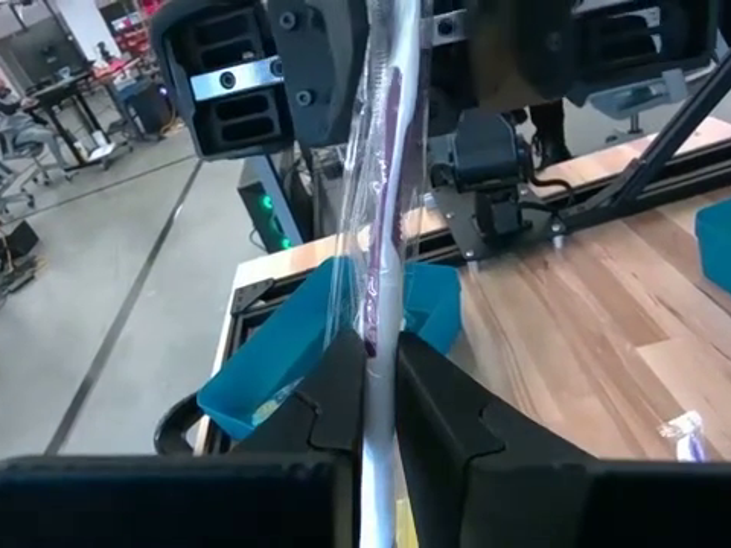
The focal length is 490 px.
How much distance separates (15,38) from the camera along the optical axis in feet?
14.343

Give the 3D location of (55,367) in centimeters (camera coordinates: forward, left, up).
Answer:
(239.4, 158.0, -47.7)

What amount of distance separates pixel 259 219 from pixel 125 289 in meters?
1.194

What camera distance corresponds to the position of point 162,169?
15.463 ft

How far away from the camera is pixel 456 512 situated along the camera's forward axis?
0.063m

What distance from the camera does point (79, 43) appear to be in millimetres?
4756

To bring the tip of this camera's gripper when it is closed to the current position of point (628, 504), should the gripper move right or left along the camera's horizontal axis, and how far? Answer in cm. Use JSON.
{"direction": "right", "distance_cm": 1.6}

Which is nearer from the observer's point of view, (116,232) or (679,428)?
(679,428)

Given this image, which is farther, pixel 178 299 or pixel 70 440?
pixel 178 299

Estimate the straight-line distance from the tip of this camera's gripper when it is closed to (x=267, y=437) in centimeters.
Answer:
5.0

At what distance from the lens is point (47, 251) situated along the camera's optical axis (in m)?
3.754

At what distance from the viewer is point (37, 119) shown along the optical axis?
4816mm

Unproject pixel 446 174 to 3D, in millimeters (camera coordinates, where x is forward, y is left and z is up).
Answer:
(723, -116, 144)

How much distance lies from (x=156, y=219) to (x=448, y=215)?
3.401m

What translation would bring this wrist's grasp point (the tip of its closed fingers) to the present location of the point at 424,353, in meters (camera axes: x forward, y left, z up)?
(-0.015, -0.008, 0.005)

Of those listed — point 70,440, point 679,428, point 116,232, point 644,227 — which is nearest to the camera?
point 679,428

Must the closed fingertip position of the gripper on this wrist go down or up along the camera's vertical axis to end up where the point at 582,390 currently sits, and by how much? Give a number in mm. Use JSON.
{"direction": "down", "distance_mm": 84}

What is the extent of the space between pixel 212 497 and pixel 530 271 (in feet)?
1.974

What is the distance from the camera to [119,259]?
3.251 m

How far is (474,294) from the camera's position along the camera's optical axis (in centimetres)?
59.6

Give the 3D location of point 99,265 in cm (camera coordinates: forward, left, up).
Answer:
(327.2, 183.2, 5.8)

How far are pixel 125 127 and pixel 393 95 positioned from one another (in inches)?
245.25

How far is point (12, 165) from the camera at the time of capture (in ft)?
15.877

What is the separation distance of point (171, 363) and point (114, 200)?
2823 mm

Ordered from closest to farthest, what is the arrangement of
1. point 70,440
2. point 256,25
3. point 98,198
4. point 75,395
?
1. point 256,25
2. point 70,440
3. point 75,395
4. point 98,198

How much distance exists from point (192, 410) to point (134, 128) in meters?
5.746

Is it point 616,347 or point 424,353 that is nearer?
point 424,353
